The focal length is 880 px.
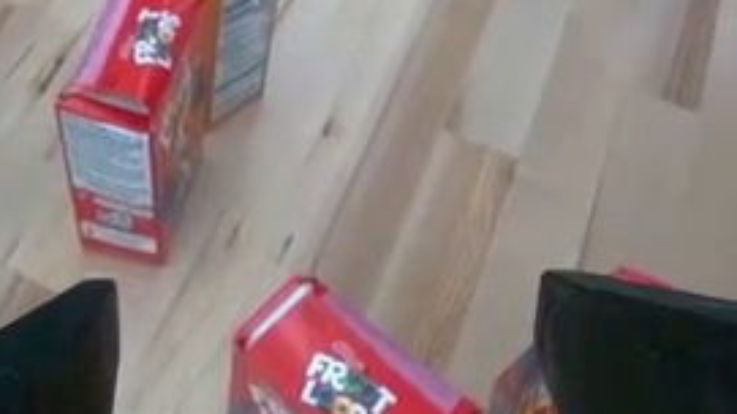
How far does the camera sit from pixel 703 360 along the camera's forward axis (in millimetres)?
80

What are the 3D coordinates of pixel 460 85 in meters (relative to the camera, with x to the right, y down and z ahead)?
(0.052, -0.071, 0.523)

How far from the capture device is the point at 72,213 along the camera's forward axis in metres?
0.43

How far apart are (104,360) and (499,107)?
44.0 cm

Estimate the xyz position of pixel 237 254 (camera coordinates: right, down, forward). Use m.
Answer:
(-0.067, 0.024, 0.441)

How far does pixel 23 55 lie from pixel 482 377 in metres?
0.30

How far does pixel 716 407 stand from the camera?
0.254 feet

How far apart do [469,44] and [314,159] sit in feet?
0.43

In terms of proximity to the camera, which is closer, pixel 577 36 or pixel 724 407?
pixel 724 407

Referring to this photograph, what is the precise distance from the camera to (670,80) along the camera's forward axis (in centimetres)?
55.3

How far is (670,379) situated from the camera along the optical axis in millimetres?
84

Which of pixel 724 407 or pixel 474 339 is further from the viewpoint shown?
pixel 474 339

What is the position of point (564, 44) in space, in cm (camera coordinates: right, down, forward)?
(11.7, -9.9, 55.3)

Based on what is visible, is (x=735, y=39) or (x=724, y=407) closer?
(x=724, y=407)

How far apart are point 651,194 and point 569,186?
0.04 m

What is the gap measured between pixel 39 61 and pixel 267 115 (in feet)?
0.44

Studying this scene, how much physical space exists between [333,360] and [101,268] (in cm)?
18.0

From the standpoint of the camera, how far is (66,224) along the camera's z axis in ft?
1.41

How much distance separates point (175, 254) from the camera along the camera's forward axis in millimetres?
433

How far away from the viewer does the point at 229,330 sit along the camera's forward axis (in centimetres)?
41.9

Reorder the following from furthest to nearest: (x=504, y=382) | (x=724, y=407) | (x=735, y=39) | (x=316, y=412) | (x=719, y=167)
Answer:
(x=735, y=39) → (x=719, y=167) → (x=504, y=382) → (x=316, y=412) → (x=724, y=407)

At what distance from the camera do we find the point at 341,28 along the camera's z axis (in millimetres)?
530

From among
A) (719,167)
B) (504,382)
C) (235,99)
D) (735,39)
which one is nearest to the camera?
(504,382)
